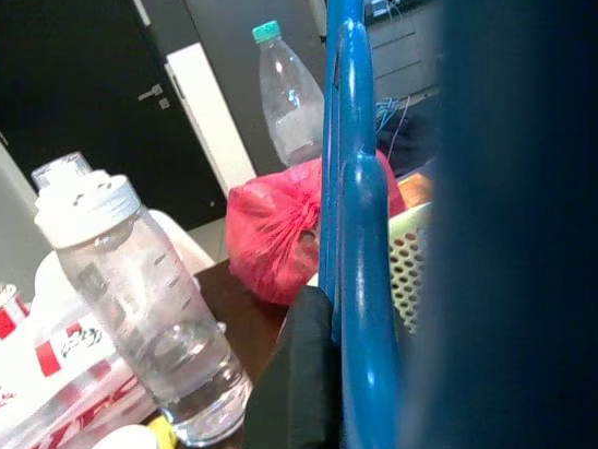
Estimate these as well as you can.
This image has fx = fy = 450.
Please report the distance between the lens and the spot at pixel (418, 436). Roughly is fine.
0.07 m
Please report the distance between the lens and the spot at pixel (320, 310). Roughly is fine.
0.09 m
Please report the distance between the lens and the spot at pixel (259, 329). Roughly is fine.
0.45 m
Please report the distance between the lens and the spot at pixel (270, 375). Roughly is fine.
0.08 m
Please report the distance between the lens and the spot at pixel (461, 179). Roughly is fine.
0.07 m
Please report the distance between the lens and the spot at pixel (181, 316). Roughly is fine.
0.33 m
